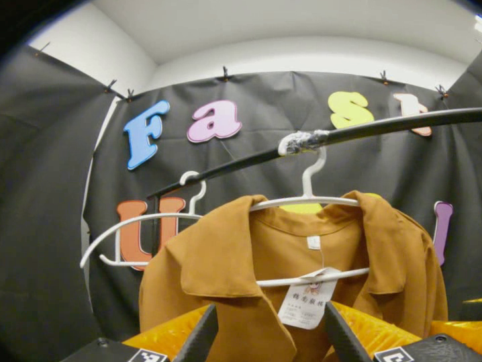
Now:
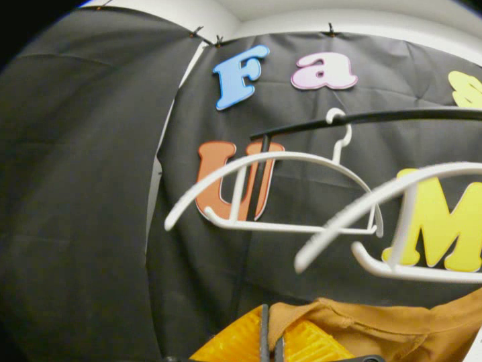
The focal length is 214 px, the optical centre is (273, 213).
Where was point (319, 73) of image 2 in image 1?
[210, 124]
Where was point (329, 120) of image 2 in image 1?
[182, 182]
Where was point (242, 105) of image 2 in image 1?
[148, 164]
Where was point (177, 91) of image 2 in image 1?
[94, 151]
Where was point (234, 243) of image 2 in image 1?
hidden
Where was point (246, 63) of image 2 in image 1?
[150, 120]
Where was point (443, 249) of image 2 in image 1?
hidden
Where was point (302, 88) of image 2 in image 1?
[196, 141]
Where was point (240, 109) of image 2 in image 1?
[147, 168]
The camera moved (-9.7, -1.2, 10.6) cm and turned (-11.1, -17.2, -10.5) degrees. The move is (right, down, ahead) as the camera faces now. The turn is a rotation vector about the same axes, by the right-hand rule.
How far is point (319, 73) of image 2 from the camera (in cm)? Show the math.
Same point in image 1: (210, 124)
Lens distortion: too large to triangulate
Depth ≈ 54.0 cm
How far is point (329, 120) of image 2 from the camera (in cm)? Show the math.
Same point in image 1: (182, 182)
Lens distortion: too large to triangulate
Depth ≈ 23.6 cm
